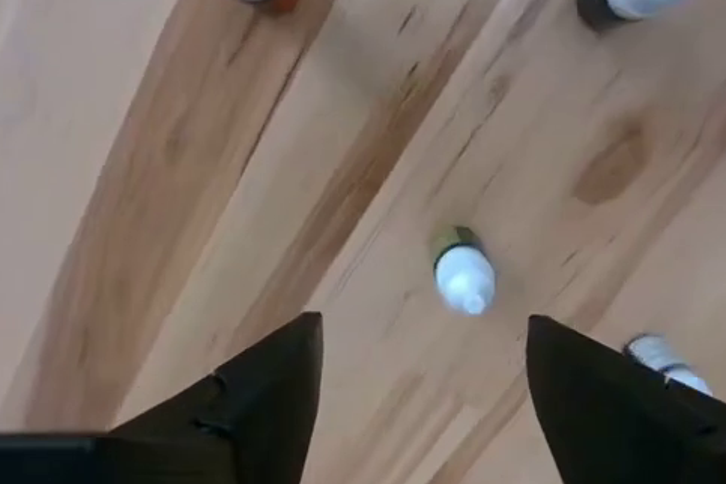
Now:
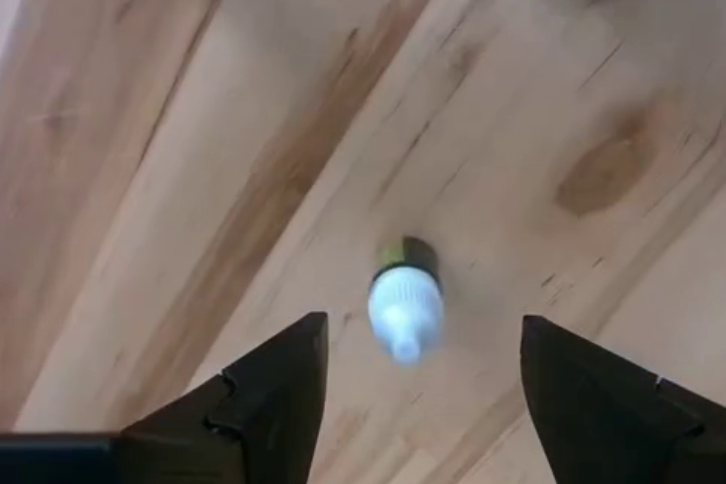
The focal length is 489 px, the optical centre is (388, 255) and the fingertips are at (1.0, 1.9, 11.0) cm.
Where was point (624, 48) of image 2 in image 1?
[625, 72]
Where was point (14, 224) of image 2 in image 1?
[135, 227]
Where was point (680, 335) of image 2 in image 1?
[678, 297]
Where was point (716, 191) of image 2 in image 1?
[701, 181]
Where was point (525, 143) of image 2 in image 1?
[549, 149]
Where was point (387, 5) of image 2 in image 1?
[440, 45]
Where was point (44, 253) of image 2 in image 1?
[158, 251]
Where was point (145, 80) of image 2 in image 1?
[248, 107]
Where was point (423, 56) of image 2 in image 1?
[468, 83]
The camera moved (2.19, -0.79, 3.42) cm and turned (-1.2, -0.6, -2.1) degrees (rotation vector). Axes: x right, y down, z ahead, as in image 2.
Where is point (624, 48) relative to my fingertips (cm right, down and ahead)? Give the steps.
Match in image 1: (625, 72)
Lens distortion: small
With the camera's turn undone = (625, 72) rotated by (1.2, 0.6, 2.1) degrees = (640, 68)
Parallax in y = 68 - 48 = 20 px
Pixels from centre = 68 - 255 = -187 px
Depth = (focal length * move down - pixels from centre * move ahead) / parallax = (489 * (-0.79) - (-187) * 3.42) / 20 = (-386.31 - (-639.54)) / 20 = 253.23 / 20 = 12.7 cm
Right of the camera = (x - centre x) * depth / focal length = (624 - 388) * 12.7 / 489 = 6.1 cm
Down from the camera = (y - centre y) * depth / focal length = (48 - 255) * 12.7 / 489 = -5.4 cm
Offset = (right, down, depth) - fingertips = (6.1, -5.4, 12.7) - (1.0, 1.9, 11.0) = (5.1, -7.3, 1.7) cm
Is that point where the fingertips would close? no
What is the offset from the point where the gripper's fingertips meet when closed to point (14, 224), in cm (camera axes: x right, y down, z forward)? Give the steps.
Match in image 1: (135, 227)
Lens distortion: small
With the camera's turn undone = (135, 227) rotated by (1.2, 0.6, 2.1) degrees = (142, 208)
Parallax in x = 142 - 14 = 128 px
Pixels from centre = 142 - 388 = -246 px
Depth = (focal length * move right - pixels from centre * move ahead) / parallax = (489 * 2.19 - (-246) * 3.42) / 128 = (1070.91 - (-841.32)) / 128 = 1912.23 / 128 = 14.9 cm
Right of the camera ~ -11.6 cm
Down from the camera ~ -1.0 cm
Offset = (right, down, depth) - fingertips = (-11.6, -1.0, 14.9) - (1.0, 1.9, 11.0) = (-12.6, -2.9, 3.9) cm
Is that point where the fingertips would close? no
